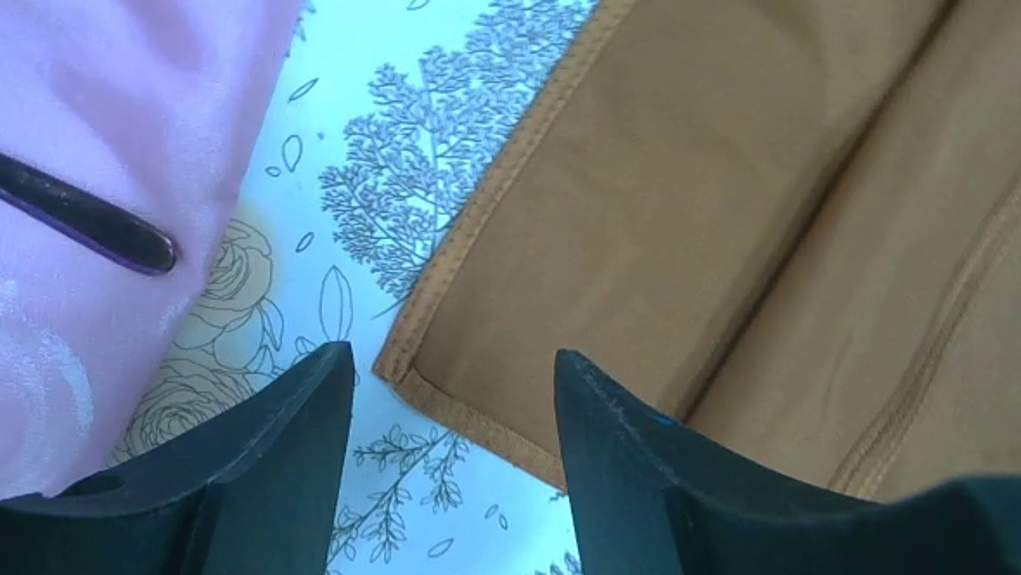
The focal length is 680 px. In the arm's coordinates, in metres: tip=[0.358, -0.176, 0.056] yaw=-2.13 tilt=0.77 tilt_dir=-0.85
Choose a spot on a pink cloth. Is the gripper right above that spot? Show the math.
Pink cloth: pixel (108, 0)
Going straight down, the gripper lands at: (418, 329)
Gap right in the image ≈ -0.068 m
Gap up in the image ≈ 0.075 m
Image right, in the arm's axes = (cos(yaw), sin(yaw)) = (cos(-2.13), sin(-2.13)) = (-0.531, -0.848)
Image up, in the arm's axes = (-sin(yaw), cos(yaw)) = (0.848, -0.531)
Move = gap right × image right + gap up × image up = -0.068 × (-0.531, -0.848) + 0.075 × (0.848, -0.531) = (0.100, 0.018) m
Target = tip + move = (0.358, -0.176) + (0.100, 0.018) = (0.458, -0.158) m
Length of the move = √(0.100² + 0.018²) = 0.102 m
Lined up (within 0.02 m)? 0.102 ≥ 0.02, so no
